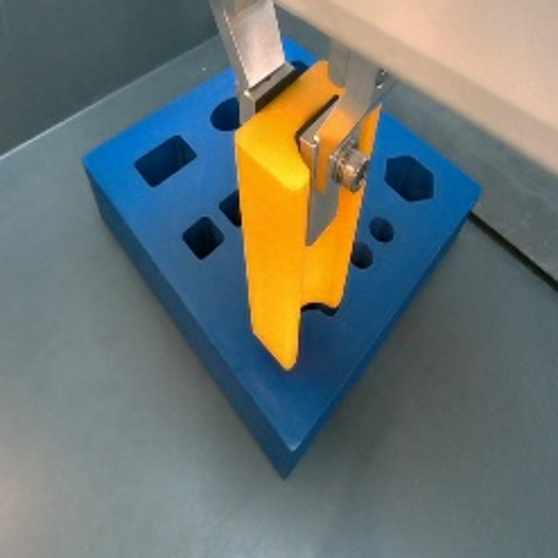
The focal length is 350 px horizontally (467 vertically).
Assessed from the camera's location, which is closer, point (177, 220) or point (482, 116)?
point (482, 116)

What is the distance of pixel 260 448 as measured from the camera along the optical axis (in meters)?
0.233

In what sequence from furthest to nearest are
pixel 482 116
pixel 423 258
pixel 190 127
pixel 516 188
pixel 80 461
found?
pixel 516 188 → pixel 190 127 → pixel 423 258 → pixel 80 461 → pixel 482 116

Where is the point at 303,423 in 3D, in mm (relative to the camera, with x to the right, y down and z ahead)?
(13, 59, 192)

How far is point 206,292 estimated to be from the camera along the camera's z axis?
0.735ft

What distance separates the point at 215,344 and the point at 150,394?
6.8 centimetres

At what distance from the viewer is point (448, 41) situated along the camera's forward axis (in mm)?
64

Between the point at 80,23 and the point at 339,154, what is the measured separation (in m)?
0.350

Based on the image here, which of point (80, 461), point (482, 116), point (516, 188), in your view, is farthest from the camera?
point (516, 188)

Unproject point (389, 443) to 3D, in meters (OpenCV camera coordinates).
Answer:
(0.075, 0.084, 0.240)

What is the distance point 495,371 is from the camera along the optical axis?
0.271m

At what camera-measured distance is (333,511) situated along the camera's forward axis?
219 millimetres

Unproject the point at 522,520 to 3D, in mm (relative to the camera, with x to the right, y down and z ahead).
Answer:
(155, 115, 226)

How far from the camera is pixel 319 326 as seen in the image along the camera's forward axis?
22.0 centimetres

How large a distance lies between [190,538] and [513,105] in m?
0.221

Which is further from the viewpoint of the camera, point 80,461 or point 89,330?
point 89,330

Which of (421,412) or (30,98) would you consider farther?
(30,98)

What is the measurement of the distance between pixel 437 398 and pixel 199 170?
219 millimetres

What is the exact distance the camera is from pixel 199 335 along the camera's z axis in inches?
8.87

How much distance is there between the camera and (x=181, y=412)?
238mm

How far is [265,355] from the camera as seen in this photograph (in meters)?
0.208

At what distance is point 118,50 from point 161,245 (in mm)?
235

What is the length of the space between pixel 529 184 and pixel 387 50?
12.18 inches
